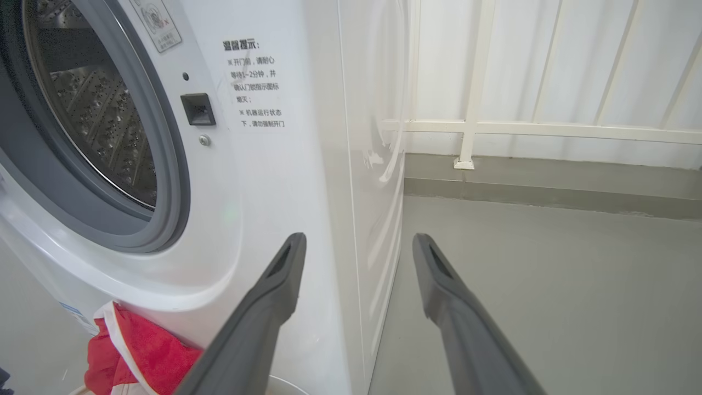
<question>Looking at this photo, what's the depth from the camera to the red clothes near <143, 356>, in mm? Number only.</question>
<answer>344</answer>
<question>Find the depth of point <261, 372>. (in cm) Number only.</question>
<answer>6.5</answer>
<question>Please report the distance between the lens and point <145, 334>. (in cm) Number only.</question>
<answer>36.1</answer>
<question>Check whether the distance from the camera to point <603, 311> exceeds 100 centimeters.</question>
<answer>No.</answer>
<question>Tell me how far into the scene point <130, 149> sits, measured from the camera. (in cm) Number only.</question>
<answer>56.4</answer>
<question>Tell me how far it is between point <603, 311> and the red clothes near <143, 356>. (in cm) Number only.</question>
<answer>86.5</answer>
